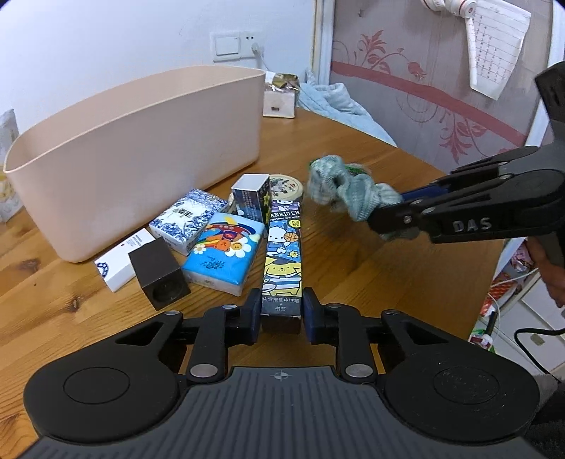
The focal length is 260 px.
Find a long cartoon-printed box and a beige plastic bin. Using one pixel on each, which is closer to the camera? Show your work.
Long cartoon-printed box: at (281, 303), depth ≈ 13.2 cm
Beige plastic bin: at (97, 169), depth ≈ 16.5 cm
Compare the depths: 13.2 < 16.5
Closer to the camera: long cartoon-printed box
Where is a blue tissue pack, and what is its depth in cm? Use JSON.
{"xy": [220, 258], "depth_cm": 18.9}
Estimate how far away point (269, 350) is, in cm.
16.2
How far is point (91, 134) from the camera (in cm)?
14.5
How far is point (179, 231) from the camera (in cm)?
21.1
